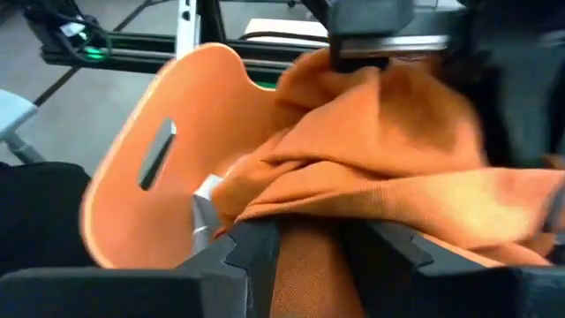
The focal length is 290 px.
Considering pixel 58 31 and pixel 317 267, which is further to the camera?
pixel 58 31

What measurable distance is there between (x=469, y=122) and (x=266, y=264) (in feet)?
0.309

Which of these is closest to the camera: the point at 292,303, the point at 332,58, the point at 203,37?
the point at 292,303

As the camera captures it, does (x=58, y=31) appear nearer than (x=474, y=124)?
No

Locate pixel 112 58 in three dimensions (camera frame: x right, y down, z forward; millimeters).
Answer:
(-256, -149, 415)

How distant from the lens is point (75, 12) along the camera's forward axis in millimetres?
401

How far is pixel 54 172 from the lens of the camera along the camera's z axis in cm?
54.8

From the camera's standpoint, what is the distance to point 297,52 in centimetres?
40.7

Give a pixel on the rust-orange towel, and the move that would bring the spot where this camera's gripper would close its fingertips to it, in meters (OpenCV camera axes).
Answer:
(309, 252), offset (-0.003, 0.011, -0.016)

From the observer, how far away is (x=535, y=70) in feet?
0.350

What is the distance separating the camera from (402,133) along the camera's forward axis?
0.373 ft

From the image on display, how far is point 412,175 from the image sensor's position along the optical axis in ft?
0.327

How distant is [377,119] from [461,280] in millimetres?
72

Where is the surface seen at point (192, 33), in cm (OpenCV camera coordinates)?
(-10.7, -14.4, 32.1)

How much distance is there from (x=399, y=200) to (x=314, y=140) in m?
0.037

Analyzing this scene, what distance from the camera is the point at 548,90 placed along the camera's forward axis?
0.109 m

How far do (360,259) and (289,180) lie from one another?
1.30 inches

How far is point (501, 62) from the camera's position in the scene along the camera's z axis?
106mm
